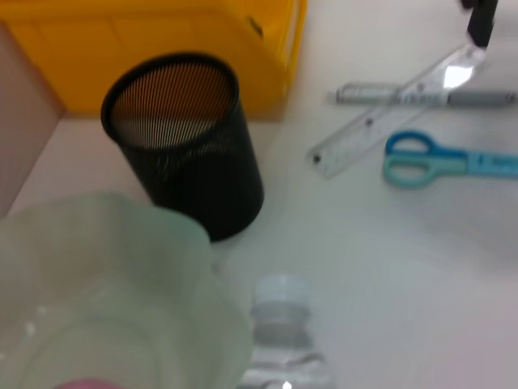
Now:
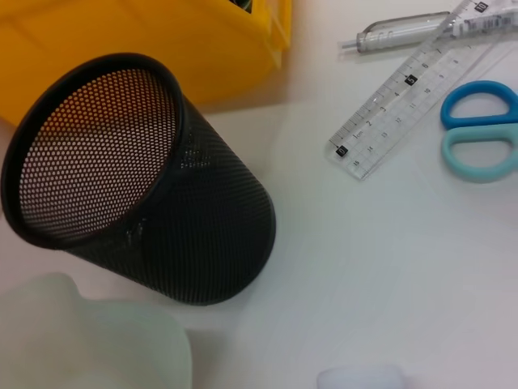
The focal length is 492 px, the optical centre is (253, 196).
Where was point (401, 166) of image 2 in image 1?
[355, 174]
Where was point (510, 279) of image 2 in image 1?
[414, 248]
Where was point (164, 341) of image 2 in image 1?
[189, 240]
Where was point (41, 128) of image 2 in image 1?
[130, 88]
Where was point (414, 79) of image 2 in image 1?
[371, 123]
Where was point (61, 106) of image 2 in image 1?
[145, 78]
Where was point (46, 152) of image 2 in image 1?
[129, 105]
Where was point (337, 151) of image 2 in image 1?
[314, 158]
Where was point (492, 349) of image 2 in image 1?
[398, 287]
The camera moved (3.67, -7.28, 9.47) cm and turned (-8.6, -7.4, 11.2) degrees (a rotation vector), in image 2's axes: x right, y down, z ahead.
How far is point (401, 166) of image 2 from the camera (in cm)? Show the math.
Match in image 1: (355, 174)
Lens distortion: small
With the camera's turn undone = (355, 174) rotated by (8.6, 7.4, -11.2) degrees = (412, 70)
Disparity in y = 70 - 166 = -96 px
Pixels from centre = 70 - 196 = -126 px
Depth = (focal length × move down - pixels from centre × move ahead) / disparity = (492 × (-7.28) - (-126) × 9.47) / (-96) = (-3581.76 - (-1193.22)) / (-96) = -2388.54 / (-96) = 24.9 cm
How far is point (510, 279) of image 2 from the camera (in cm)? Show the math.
Match in image 1: (414, 248)
Lens distortion: small
With the camera's turn undone = (414, 248) rotated by (8.6, 7.4, -11.2) degrees = (488, 135)
Disparity in y = 135 - 279 = -144 px
Pixels from centre = 135 - 196 = -61 px
Depth = (focal length × move down - pixels from centre × move ahead) / disparity = (492 × (-7.28) - (-61) × 9.47) / (-144) = (-3581.76 - (-577.67)) / (-144) = -3004.09 / (-144) = 20.9 cm
